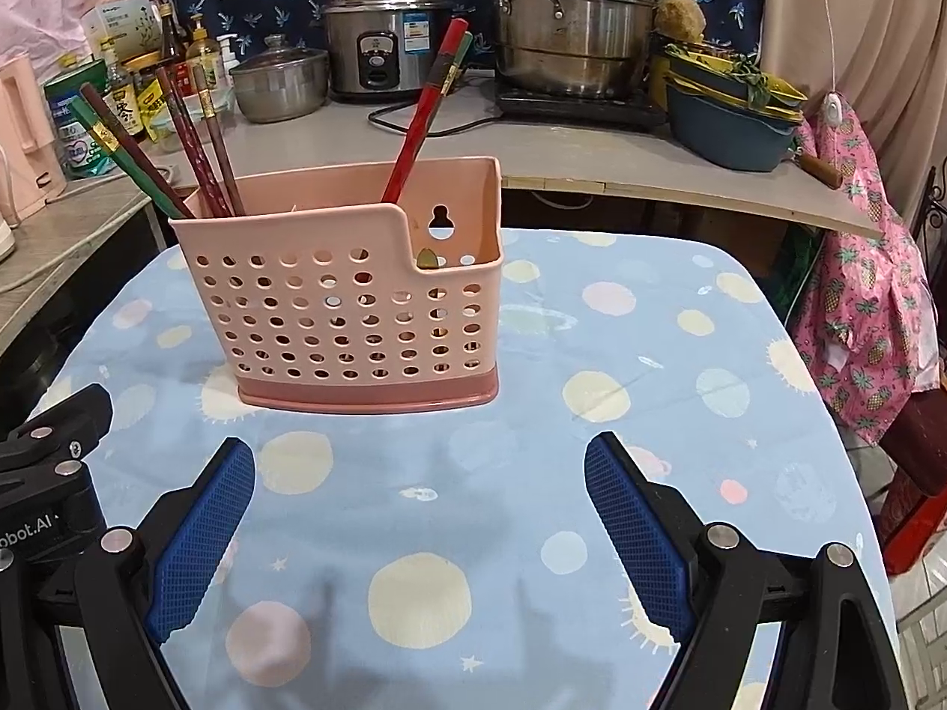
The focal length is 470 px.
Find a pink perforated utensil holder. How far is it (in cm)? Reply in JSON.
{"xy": [343, 304], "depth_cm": 25.3}
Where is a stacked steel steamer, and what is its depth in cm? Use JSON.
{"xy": [572, 12], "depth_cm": 53.4}
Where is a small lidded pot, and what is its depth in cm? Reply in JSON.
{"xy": [276, 83], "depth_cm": 70.4}
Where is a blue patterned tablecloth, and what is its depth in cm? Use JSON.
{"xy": [643, 386], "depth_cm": 30.1}
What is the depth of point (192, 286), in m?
0.439
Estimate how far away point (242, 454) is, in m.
0.107
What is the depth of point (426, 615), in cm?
19.9
